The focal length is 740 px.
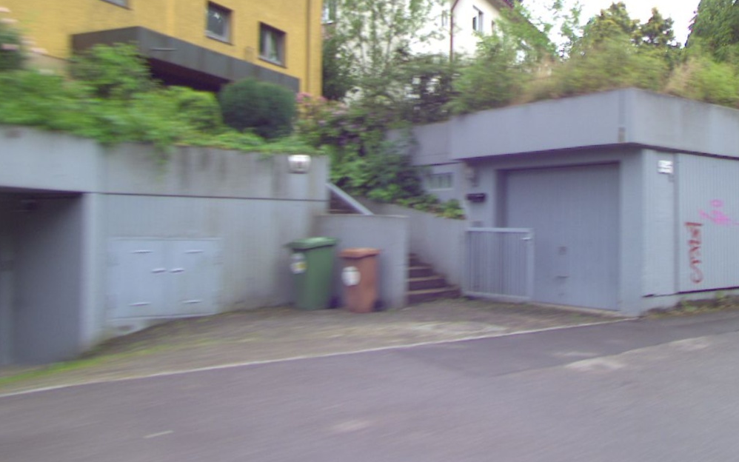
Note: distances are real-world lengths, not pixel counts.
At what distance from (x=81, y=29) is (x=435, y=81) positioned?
7.21 m

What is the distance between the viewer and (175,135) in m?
11.2

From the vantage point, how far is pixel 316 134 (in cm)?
1529

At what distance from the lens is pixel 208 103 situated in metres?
12.3

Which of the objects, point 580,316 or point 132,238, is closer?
point 580,316

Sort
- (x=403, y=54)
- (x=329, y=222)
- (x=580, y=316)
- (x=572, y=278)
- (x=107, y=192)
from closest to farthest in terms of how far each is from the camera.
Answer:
(x=580, y=316), (x=107, y=192), (x=572, y=278), (x=329, y=222), (x=403, y=54)

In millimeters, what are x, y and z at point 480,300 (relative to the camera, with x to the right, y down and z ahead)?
(1792, 1064, 11630)

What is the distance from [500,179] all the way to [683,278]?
337 centimetres

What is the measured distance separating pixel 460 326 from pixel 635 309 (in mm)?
2804

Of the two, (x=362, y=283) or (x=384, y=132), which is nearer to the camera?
(x=362, y=283)

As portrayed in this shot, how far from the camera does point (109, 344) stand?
10.3 metres

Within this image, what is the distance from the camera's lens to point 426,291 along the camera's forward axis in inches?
460

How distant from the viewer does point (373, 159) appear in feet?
46.1

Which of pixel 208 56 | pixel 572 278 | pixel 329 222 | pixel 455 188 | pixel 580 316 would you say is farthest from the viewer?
pixel 208 56

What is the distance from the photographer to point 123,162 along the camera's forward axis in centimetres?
1061

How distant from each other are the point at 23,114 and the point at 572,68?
7.43 meters

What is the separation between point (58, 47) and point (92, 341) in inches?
272

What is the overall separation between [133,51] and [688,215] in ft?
29.5

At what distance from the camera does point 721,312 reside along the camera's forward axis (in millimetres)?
10172

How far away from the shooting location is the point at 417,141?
13840 mm

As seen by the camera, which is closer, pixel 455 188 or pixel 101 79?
pixel 101 79

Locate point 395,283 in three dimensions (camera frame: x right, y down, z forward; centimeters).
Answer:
(40, 75, 1107)

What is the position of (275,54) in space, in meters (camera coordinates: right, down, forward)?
(-2.66, -4.89, 21.29)
